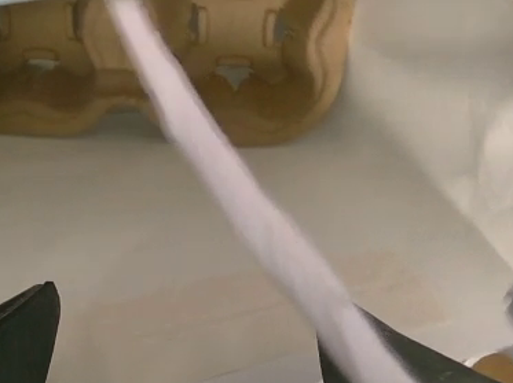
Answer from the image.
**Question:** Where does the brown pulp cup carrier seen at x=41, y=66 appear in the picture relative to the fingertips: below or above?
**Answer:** Above.

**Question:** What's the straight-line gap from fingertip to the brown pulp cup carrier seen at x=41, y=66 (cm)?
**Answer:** 20.7 cm.

